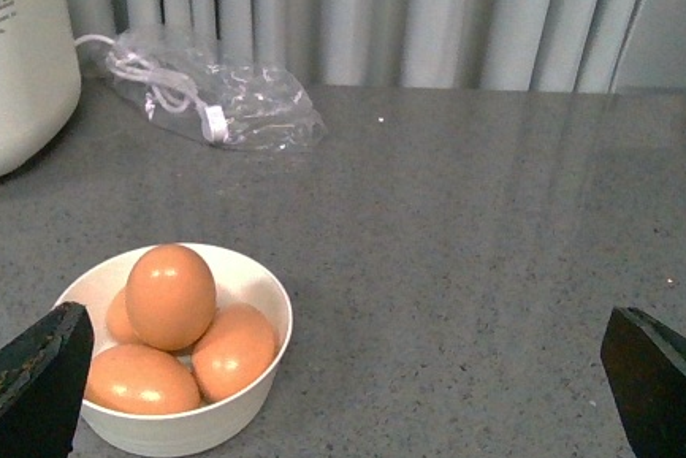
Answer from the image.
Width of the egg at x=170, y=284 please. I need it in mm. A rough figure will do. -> The width across the egg at x=170, y=284 works out to 41 millimeters.
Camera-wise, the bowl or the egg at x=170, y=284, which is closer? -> Of the bowl and the egg at x=170, y=284, the shallower in depth is the egg.
